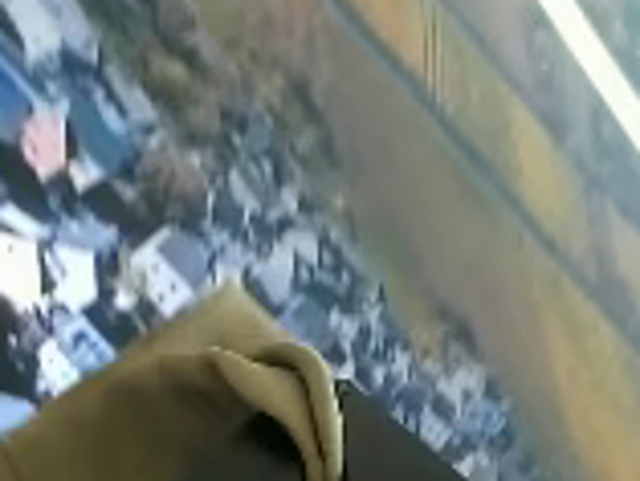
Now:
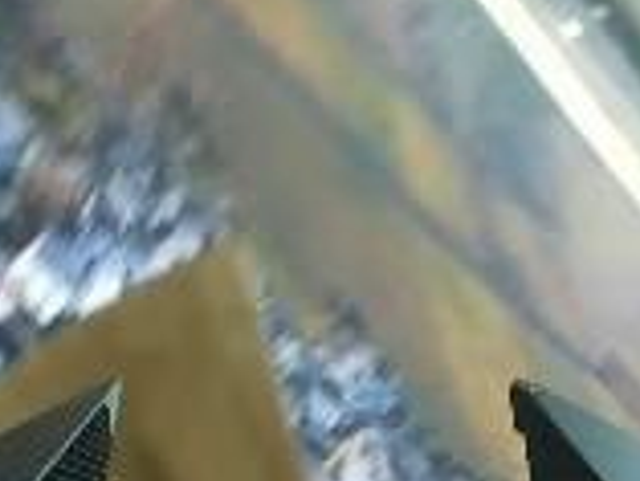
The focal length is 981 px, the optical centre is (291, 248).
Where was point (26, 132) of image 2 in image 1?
[155, 114]
